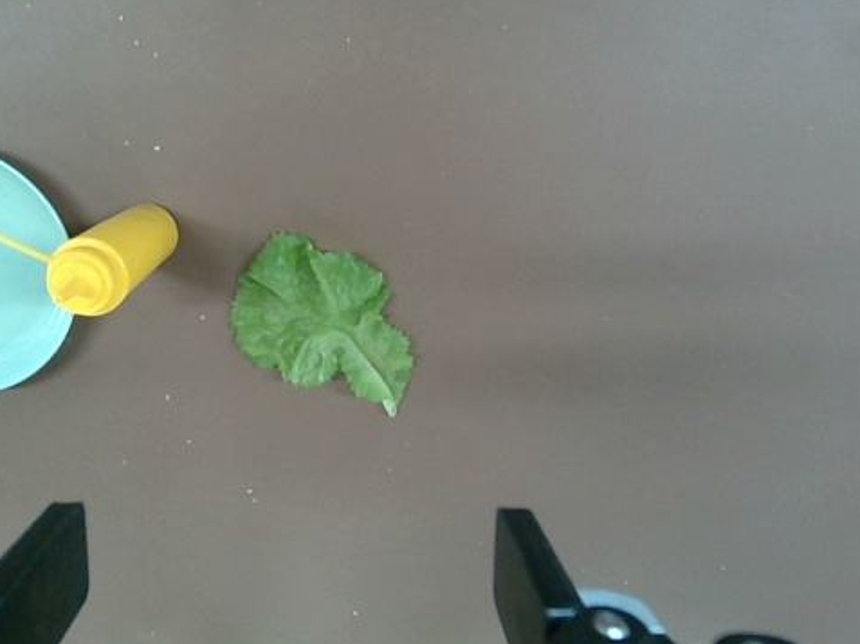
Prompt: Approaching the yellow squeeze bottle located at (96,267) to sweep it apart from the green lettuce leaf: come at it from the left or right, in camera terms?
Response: right

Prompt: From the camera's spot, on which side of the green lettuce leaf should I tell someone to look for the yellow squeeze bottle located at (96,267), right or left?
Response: left

